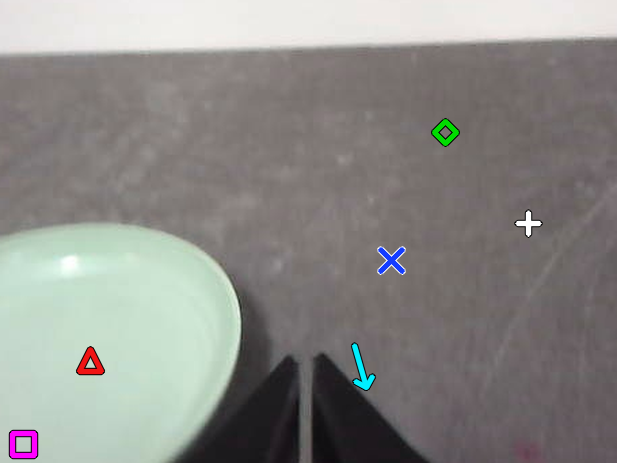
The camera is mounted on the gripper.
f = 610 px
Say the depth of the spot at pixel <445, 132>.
50.1 cm

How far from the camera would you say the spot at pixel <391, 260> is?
36.1 cm

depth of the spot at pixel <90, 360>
30.2 cm

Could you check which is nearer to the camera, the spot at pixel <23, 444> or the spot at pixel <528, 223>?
the spot at pixel <23, 444>

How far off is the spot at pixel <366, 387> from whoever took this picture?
28.0 cm

